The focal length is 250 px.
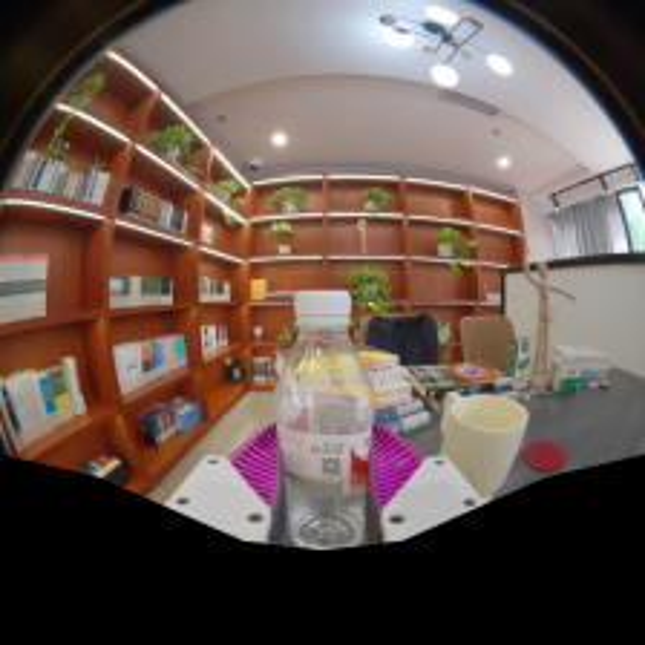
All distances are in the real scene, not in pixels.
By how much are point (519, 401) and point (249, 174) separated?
289.2 cm

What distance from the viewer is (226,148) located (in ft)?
5.870

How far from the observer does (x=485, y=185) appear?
7.215 feet

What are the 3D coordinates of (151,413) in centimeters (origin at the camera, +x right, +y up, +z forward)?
(-111.3, -59.1, 125.8)

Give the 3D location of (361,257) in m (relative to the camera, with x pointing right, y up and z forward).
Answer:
(0.361, 0.611, 2.338)

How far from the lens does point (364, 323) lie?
44.95 inches

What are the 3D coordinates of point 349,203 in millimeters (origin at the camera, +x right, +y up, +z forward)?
(272, 1230, 2401)

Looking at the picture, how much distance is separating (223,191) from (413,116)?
1737mm

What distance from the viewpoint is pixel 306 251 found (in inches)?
98.69

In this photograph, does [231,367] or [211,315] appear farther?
[231,367]

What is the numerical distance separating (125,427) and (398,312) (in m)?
2.368

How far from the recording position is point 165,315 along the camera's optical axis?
1.560 metres

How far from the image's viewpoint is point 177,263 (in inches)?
61.41

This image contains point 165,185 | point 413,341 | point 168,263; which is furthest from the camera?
point 168,263

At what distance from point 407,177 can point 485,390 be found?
2420 mm

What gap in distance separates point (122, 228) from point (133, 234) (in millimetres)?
152

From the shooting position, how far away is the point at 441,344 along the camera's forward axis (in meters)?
2.291

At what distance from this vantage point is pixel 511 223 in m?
2.256

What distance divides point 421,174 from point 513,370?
2.552 meters

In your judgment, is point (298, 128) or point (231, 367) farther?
point (231, 367)

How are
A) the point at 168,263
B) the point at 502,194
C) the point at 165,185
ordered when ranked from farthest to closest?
the point at 502,194, the point at 168,263, the point at 165,185

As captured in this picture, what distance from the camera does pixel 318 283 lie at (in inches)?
100.05

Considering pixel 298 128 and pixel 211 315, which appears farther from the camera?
pixel 211 315
